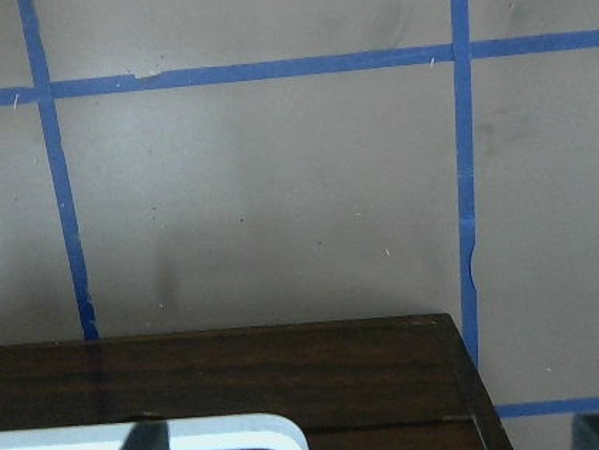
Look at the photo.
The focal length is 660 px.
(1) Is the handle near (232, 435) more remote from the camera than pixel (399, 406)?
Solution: no
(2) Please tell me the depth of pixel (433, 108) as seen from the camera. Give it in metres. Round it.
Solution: about 0.38 metres
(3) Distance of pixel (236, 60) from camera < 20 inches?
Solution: yes
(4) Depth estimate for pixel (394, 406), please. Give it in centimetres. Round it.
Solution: about 32 centimetres
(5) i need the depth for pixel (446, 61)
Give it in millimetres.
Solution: about 376 millimetres
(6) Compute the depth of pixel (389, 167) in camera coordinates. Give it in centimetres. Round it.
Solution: about 40 centimetres
